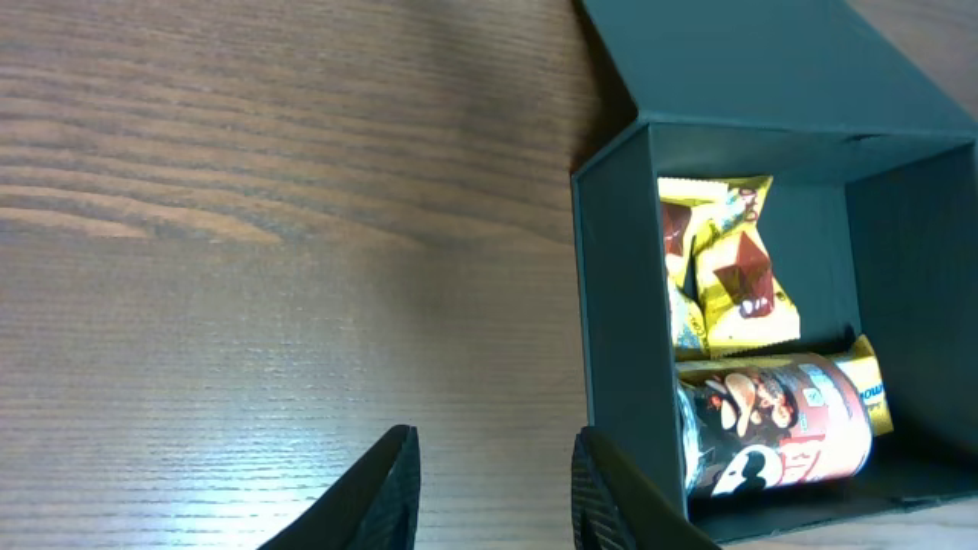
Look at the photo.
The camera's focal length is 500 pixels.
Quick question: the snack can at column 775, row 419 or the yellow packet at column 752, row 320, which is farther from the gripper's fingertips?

the yellow packet

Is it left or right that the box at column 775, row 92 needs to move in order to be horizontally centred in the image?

left

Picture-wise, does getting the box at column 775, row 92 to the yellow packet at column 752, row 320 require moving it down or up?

down

